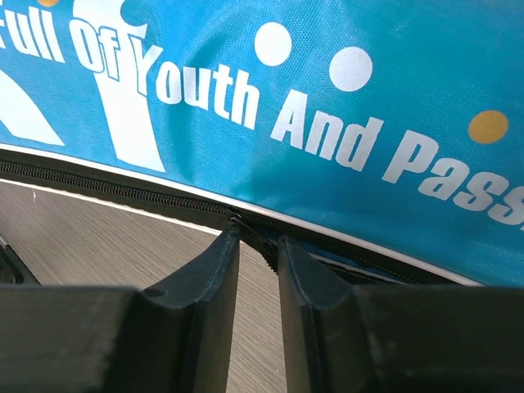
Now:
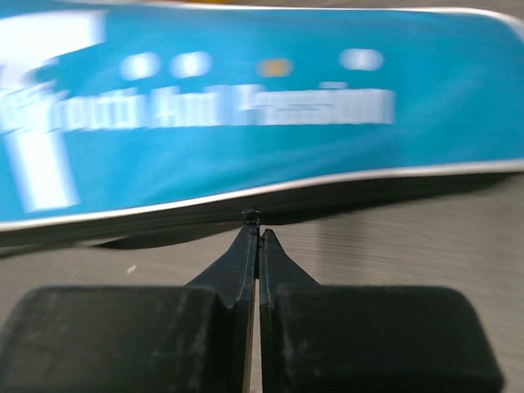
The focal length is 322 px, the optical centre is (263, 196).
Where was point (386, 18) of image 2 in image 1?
out of view
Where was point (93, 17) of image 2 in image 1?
out of view
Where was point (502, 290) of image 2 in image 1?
out of view
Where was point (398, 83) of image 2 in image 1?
out of view
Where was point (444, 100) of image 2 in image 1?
out of view
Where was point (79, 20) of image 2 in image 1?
out of view
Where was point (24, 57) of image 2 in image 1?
out of view
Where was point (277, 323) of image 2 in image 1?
on the gripper
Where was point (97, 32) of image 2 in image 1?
out of view
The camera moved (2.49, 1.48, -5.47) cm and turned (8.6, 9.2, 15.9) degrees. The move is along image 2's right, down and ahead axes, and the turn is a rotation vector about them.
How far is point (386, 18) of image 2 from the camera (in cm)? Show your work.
In image 1: out of view, so can't triangulate
Depth by eye ~ 17.0 cm
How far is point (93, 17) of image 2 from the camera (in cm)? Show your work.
In image 1: out of view, so can't triangulate
Depth by eye ~ 16.7 cm
